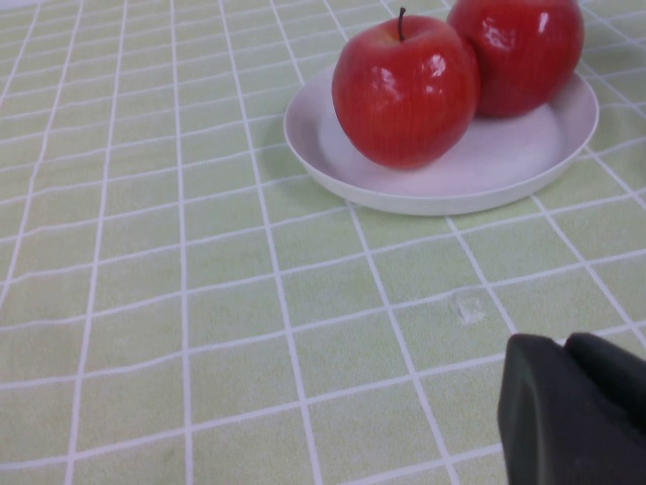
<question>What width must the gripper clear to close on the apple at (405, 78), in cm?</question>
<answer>It measures about 7.8 cm.</answer>
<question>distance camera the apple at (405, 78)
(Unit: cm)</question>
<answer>That's 30.2 cm.</answer>
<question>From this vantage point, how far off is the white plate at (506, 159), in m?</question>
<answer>The white plate at (506, 159) sits about 0.353 m away.</answer>
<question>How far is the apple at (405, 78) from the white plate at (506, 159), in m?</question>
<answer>Just about 0.089 m.</answer>
